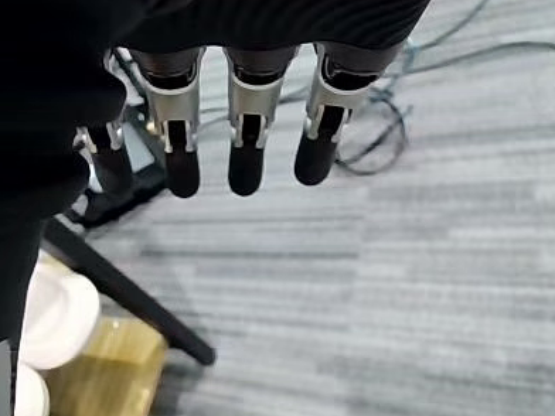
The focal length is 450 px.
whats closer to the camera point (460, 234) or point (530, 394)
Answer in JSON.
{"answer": "point (530, 394)"}
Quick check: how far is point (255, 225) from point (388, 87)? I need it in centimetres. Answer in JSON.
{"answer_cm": 38.3}
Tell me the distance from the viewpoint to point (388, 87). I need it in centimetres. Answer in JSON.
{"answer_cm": 95.1}
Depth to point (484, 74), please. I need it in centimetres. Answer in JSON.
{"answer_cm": 88.2}
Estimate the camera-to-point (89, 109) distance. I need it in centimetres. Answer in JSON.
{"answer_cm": 5.8}
